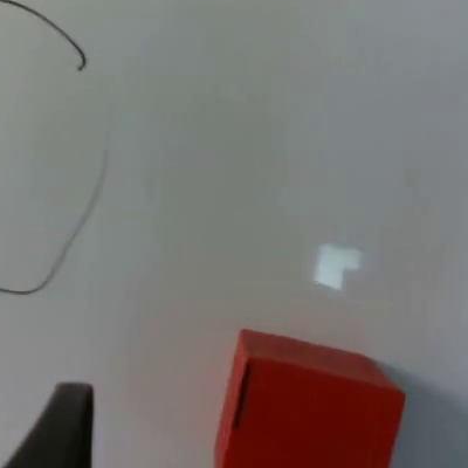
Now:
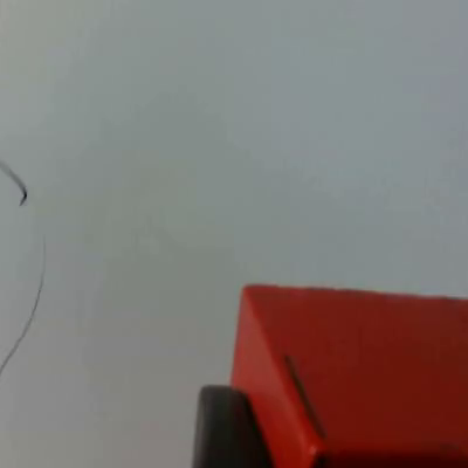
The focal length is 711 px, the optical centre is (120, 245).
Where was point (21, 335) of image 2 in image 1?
[81, 220]
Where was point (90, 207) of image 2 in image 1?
[158, 73]
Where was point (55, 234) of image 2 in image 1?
[118, 106]
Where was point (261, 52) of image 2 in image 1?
out of view
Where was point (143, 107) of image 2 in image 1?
out of view
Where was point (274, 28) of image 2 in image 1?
out of view
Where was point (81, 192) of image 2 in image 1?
[148, 55]
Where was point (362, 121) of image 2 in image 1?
out of view
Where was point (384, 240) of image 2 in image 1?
out of view
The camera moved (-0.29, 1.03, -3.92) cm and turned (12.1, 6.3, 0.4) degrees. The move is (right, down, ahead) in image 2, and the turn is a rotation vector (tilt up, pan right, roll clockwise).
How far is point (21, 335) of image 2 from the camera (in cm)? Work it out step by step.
Same point in image 1: (81, 220)
Lens distortion: small
Corrected for the turn = (81, 220) rotated by (-12.1, -6.3, -0.4) degrees = (1, 373)
Shift in y = 373 - 335 = 38 px
Pixels from centre = 373 - 245 = 128 px
Depth = (focal length · move down - pixels from centre · move ahead) / shift = (711 · 1.03 - 128 · (-3.92)) / 38 = (732.33 - (-501.76)) / 38 = 1234.09 / 38 = 32.5 cm
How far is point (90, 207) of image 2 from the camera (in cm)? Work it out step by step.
Same point in image 1: (158, 73)
Lens distortion: small
Corrected for the turn = (158, 73) rotated by (-12.1, -6.3, -0.4) degrees = (79, 227)
Shift in y = 227 - 207 = 20 px
Pixels from centre = 227 - 245 = -18 px
Depth = (focal length · move down - pixels from centre · move ahead) / shift = (711 · 1.03 - (-18) · (-3.92)) / 20 = (732.33 - 70.56) / 20 = 661.77 / 20 = 33.1 cm
